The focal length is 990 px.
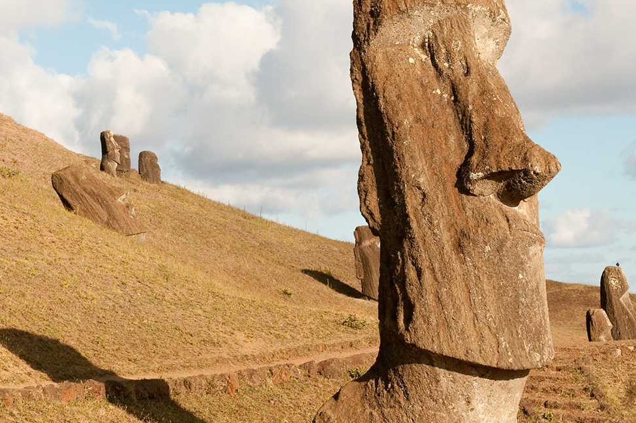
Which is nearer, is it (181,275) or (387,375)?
(387,375)

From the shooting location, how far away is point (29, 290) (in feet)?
64.4

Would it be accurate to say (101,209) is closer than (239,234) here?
Yes

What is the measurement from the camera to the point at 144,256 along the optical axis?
26274 mm

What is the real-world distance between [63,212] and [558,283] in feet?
65.2

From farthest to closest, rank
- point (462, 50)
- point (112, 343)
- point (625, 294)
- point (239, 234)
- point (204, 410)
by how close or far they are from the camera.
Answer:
point (239, 234), point (625, 294), point (112, 343), point (204, 410), point (462, 50)

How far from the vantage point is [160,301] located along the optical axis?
22.1 meters

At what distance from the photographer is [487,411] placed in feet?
28.8

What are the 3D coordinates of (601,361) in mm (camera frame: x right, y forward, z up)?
(5689, 20100, -3026)

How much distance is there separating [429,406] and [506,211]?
1839mm

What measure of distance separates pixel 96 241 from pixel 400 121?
18197 millimetres

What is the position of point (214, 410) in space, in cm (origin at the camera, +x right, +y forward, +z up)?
(-150, 1431, -290)

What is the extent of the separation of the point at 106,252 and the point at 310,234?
60.1 feet

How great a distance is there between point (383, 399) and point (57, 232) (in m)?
17.7

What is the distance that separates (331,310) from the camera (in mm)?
27299

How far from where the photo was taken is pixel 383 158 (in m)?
9.24

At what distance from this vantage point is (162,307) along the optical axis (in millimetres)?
21662

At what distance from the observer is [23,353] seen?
52.6 feet

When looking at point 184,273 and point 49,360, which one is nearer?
point 49,360

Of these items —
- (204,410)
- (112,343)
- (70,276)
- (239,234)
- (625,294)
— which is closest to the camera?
(204,410)

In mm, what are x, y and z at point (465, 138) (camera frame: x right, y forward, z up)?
(1288, 8819, 633)

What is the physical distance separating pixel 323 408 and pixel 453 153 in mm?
2741

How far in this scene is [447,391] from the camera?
28.7 feet
